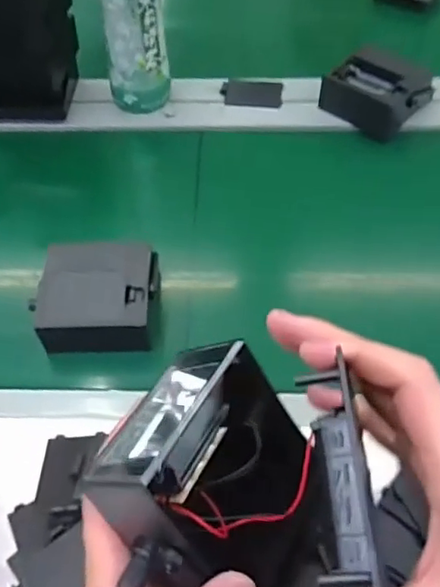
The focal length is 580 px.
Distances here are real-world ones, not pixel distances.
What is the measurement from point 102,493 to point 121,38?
45.2 centimetres

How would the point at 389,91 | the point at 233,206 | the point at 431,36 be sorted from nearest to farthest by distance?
1. the point at 389,91
2. the point at 431,36
3. the point at 233,206

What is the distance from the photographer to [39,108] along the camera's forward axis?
1.955 feet

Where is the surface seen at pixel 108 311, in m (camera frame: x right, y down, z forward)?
(-0.084, 0.013, 0.434)

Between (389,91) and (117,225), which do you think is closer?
(389,91)

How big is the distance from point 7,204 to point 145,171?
0.18 metres

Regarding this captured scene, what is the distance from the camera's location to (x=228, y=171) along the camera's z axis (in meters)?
1.05

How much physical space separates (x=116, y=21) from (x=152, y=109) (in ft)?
0.33

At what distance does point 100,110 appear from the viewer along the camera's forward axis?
0.63 m

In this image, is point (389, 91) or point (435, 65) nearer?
point (389, 91)

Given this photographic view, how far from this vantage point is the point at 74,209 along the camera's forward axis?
709 mm

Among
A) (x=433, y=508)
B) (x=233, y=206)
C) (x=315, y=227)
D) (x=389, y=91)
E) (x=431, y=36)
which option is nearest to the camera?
(x=433, y=508)

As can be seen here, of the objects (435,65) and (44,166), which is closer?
(44,166)

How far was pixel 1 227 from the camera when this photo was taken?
733mm

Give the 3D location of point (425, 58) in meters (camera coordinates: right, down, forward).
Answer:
(0.338, -0.389, 0.963)

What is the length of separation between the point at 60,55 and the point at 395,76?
0.34 metres

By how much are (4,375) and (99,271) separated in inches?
19.48

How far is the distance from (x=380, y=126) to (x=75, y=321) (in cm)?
37.0

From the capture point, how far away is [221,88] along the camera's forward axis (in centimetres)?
64.1

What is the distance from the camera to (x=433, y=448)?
0.20 metres

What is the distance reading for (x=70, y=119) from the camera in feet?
2.02

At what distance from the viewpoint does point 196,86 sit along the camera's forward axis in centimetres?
63.8

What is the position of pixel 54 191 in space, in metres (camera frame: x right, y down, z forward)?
(-0.204, -0.126, 0.703)
